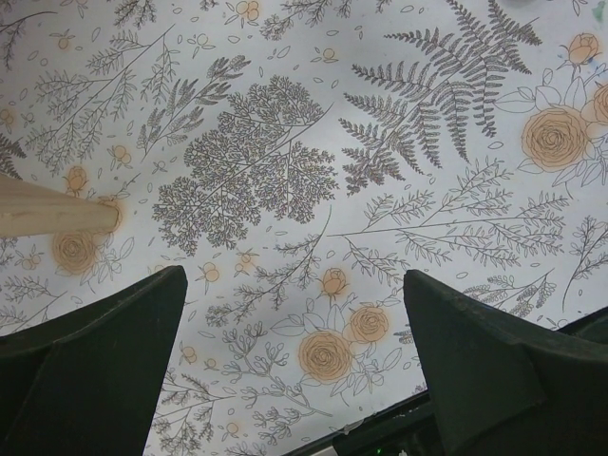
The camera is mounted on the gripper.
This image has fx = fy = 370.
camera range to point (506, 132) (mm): 244
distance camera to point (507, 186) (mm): 247
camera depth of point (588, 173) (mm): 238
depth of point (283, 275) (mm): 277
